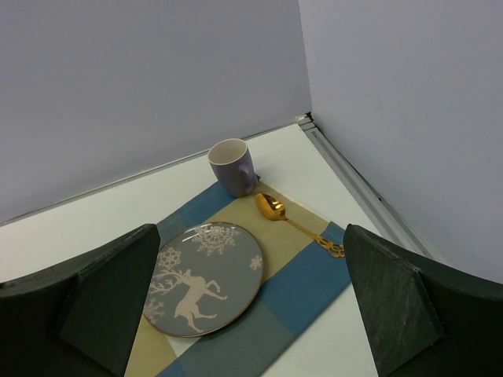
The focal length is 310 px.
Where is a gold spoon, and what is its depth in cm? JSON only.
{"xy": [271, 208], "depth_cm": 57.1}
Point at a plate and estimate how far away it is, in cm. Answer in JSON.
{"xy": [208, 271], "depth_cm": 52.0}
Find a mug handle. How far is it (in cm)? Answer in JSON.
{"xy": [250, 177], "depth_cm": 60.1}
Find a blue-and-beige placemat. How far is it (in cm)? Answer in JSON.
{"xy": [304, 279], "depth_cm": 46.8}
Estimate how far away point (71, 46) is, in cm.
60.7
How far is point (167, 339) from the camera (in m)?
0.451
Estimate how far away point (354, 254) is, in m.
0.133
